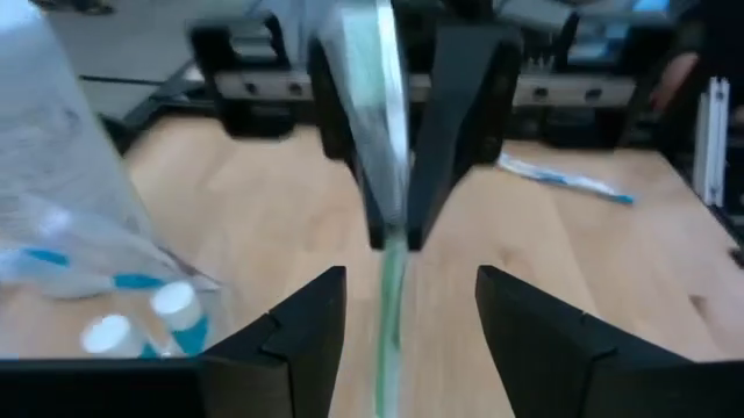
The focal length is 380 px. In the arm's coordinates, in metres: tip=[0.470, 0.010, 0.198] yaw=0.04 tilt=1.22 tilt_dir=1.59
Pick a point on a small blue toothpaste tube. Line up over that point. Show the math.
Small blue toothpaste tube: pixel (174, 301)
Where the gripper would land: (409, 278)
Error right in the image ≈ -0.124 m
Error up in the image ≈ 0.063 m, after correcting for the viewing angle (in raw pixels, the point is below the landing spot)
Image right, in the arm's axes = (cos(yaw), sin(yaw)) = (cos(0.04), sin(0.04)) = (0.999, 0.040)
Image up, in the arm's axes = (-sin(yaw), cos(yaw)) = (-0.040, 0.999)
Move = error right × image right + error up × image up = -0.124 × (0.999, 0.040) + 0.063 × (-0.040, 0.999) = (-0.126, 0.058) m
New position = tip + move = (0.470, 0.010) + (-0.126, 0.058) = (0.344, 0.068) m
Length of the move = √((-0.126)² + 0.058²) = 0.139 m
Lined up before the move (within 0.02 m)? 0.139 ≥ 0.02, so no
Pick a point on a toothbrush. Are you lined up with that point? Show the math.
Toothbrush: pixel (526, 170)
Where the gripper would land: (409, 278)
Error right in the image ≈ 0.188 m
Error up in the image ≈ 0.326 m
Image right, in the arm's axes = (cos(yaw), sin(yaw)) = (cos(0.04), sin(0.04)) = (0.999, 0.040)
Image up, in the arm's axes = (-sin(yaw), cos(yaw)) = (-0.040, 0.999)
Move = error right × image right + error up × image up = 0.188 × (0.999, 0.040) + 0.326 × (-0.040, 0.999) = (0.175, 0.333) m
New position = tip + move = (0.470, 0.010) + (0.175, 0.333) = (0.645, 0.343) m
Length of the move = √(0.175² + 0.333²) = 0.376 m
Lined up (within 0.02 m)? 0.376 ≥ 0.02, so no
